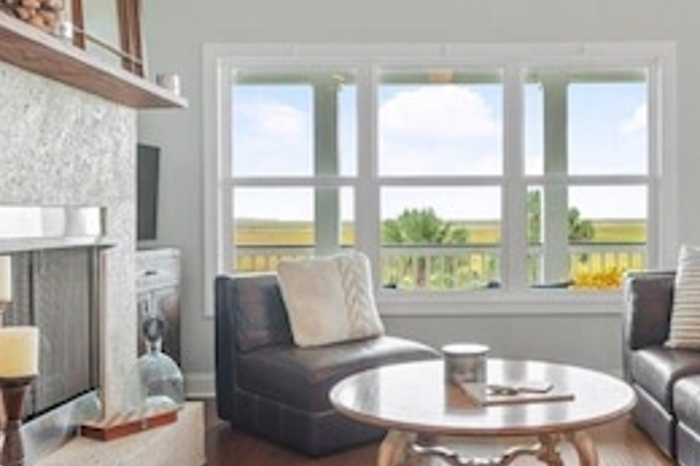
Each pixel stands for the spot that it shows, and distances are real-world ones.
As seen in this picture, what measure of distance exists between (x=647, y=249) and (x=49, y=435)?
3.67 metres

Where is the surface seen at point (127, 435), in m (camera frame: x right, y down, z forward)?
(-0.81, 0.75, 3.30)

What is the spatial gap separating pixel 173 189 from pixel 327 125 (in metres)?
1.03

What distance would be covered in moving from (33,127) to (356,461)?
1.93 metres

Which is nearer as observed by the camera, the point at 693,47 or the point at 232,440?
the point at 232,440

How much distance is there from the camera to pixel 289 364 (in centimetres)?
407

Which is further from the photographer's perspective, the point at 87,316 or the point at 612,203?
the point at 612,203

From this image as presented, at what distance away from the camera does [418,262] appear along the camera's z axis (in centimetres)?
538

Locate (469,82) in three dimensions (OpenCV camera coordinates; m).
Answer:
(0.78, -0.96, 5.33)

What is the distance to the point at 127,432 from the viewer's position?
10.8 ft

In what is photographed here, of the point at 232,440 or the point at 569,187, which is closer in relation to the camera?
the point at 232,440

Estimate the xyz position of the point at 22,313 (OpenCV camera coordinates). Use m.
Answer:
(-1.07, 0.27, 2.97)

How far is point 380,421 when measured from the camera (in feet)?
8.17

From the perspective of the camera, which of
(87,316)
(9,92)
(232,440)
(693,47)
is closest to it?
(9,92)

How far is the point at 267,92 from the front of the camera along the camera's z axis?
548 cm

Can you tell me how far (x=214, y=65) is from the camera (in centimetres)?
538

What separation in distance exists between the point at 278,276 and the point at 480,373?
181cm

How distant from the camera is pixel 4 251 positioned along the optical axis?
9.20 ft

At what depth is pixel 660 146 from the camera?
5138 millimetres

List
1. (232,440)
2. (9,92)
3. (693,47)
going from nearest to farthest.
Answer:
(9,92)
(232,440)
(693,47)

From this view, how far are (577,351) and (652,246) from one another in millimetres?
826

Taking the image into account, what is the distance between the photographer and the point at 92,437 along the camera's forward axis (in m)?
3.24

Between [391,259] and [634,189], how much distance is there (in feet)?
5.29
